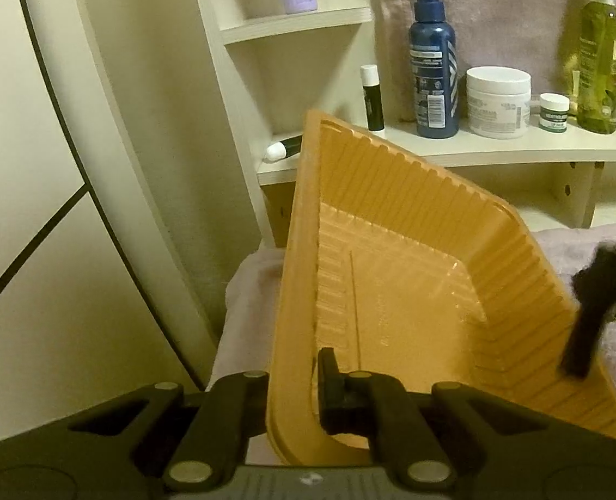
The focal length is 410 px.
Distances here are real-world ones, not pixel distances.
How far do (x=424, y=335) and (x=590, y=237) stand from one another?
0.242 meters

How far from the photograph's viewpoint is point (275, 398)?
10.1 cm

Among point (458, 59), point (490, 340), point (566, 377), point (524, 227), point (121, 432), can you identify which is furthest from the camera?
point (458, 59)

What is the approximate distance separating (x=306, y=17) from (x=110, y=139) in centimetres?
25.3

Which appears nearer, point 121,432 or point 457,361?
point 121,432

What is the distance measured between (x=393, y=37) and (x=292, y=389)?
1.139 ft

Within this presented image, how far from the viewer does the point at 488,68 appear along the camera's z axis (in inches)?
13.27

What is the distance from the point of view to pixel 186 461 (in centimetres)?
6.0

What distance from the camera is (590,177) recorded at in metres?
0.330

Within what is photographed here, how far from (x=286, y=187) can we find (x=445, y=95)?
6.77 inches

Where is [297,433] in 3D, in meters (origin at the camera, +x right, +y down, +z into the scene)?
(-0.003, 0.046, 0.095)

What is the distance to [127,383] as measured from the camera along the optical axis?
0.467 metres

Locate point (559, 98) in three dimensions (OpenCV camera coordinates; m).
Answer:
(0.248, -0.152, 0.325)

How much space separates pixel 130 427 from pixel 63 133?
1.378 feet

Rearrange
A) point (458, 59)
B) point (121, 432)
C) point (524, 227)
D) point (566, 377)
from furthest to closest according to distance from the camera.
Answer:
point (458, 59) > point (524, 227) > point (566, 377) > point (121, 432)

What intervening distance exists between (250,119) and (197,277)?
293 mm

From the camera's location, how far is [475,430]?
0.069m

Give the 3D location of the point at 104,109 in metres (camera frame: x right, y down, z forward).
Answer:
(-0.215, -0.150, 0.372)

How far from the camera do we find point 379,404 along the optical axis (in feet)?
0.278

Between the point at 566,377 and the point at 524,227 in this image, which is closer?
the point at 566,377

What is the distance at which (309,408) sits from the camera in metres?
0.103

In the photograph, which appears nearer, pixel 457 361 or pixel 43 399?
pixel 457 361

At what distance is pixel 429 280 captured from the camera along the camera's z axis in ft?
1.007
